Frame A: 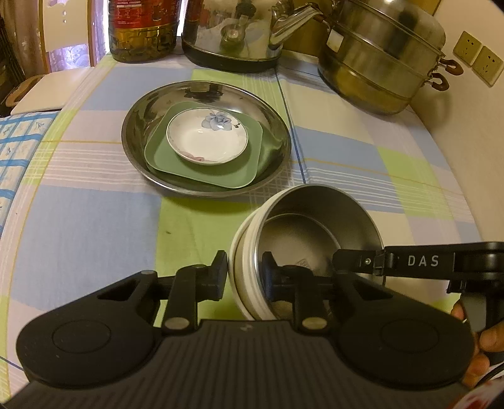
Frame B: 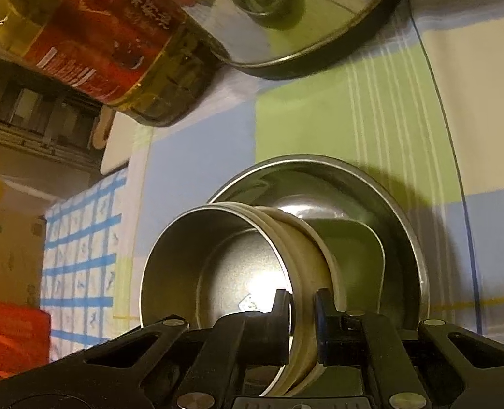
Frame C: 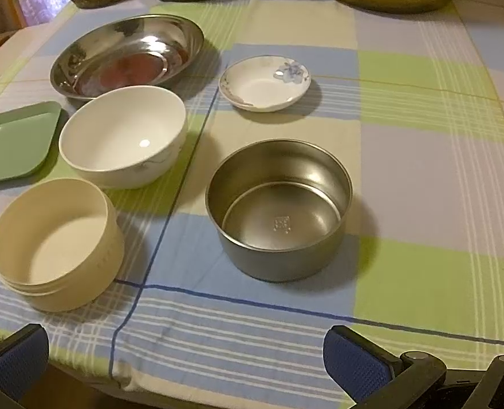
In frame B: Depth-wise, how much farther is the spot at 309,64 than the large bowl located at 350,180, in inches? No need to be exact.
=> 3 inches
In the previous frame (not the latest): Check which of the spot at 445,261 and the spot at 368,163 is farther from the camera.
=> the spot at 368,163
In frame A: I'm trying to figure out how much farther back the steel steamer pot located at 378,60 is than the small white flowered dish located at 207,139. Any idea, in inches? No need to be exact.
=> 2 inches
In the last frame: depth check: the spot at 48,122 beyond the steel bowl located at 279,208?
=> yep
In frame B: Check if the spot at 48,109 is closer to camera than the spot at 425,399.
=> nope
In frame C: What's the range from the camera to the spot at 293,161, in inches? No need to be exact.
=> 15 inches
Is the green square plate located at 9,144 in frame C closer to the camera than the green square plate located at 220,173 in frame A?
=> nope
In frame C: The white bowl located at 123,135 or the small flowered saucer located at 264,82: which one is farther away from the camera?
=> the small flowered saucer
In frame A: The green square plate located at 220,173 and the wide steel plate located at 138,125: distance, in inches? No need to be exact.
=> 5 inches
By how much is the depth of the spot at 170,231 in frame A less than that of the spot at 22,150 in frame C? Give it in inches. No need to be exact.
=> 10 inches
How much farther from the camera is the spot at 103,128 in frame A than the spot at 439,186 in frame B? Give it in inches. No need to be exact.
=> 2 inches
